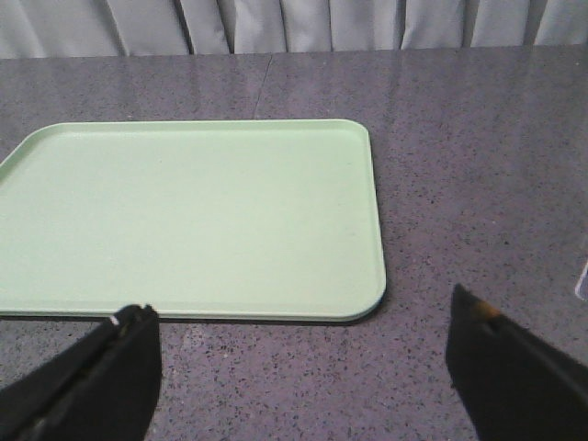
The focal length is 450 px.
Does the TCP fall short of the rectangular light green tray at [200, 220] after 10 cm along its heading? Return a boolean. Answer: True
How far do I shift left or right to line up with the rectangular light green tray? A rough figure will do. Use a full sentence. Answer: The side offset from the fingertips to the rectangular light green tray works out to 8 cm left.
